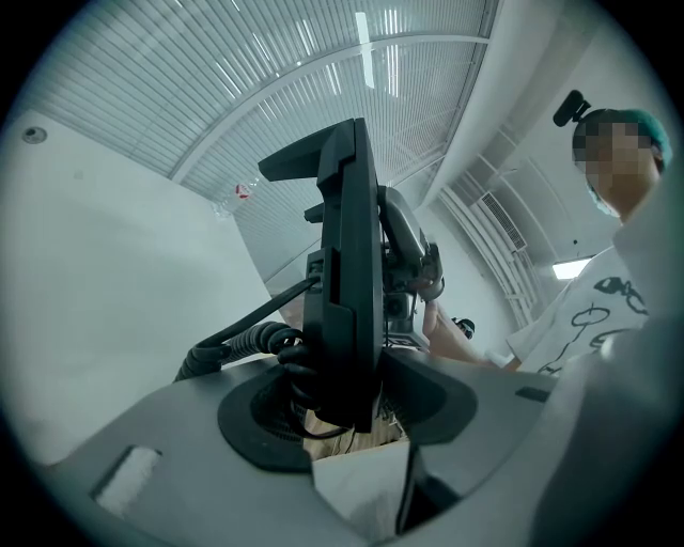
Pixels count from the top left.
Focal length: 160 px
> From the camera's point of view, which is nearer: the spot at pixel 462,158 or the spot at pixel 421,276?
(A) the spot at pixel 462,158 (B) the spot at pixel 421,276
(B)
> I'm trying to tell which is farther from the camera, the spot at pixel 450,156 or the spot at pixel 236,258.
(A) the spot at pixel 450,156 (B) the spot at pixel 236,258
(A)
> how far the spot at pixel 236,258 from the spot at pixel 423,209
(A) 6.1 feet (B) 9.1 feet
(B)
> From where the camera stands, is the spot at pixel 423,209 or the spot at pixel 440,183 closer?
(A) the spot at pixel 440,183 (B) the spot at pixel 423,209
(A)
> Find the depth of the spot at pixel 213,241.
(A) 1.4 feet (B) 0.5 feet (C) 0.8 feet
(A)
> Let me check the distance from the spot at pixel 450,156 to the spot at pixel 440,183.
(A) 7.7 feet (B) 2.0 feet (C) 3.9 feet
(B)
